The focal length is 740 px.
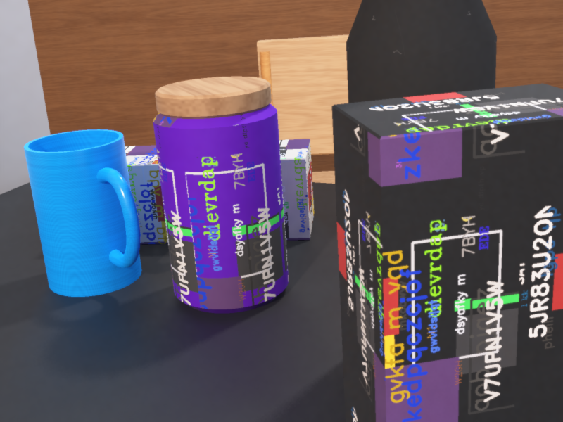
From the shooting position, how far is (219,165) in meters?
0.474

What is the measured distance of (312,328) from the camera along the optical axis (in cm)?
48.5

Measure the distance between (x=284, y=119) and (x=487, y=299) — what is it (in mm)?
1883

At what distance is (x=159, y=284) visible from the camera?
22.38 inches

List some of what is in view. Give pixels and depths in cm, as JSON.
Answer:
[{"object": "mug", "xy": [84, 211], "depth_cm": 53.6}, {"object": "jar", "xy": [222, 192], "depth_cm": 48.0}]

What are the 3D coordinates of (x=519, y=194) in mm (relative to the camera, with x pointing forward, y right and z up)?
(264, 84, 6)

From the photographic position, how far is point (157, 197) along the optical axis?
25.02 inches

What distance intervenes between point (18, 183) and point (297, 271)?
0.464 meters

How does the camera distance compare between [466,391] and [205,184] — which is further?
[205,184]

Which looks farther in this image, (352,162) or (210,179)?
(210,179)

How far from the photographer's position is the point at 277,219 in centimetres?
51.1

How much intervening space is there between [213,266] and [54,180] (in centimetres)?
13.4

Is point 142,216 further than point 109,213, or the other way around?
point 142,216

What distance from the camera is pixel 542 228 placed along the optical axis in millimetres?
270

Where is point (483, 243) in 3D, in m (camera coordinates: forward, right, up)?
(0.268, 0.073, -0.012)

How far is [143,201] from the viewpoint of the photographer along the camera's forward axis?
0.638 m

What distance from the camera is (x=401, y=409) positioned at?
0.283 metres

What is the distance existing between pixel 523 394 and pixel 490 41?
0.168 meters
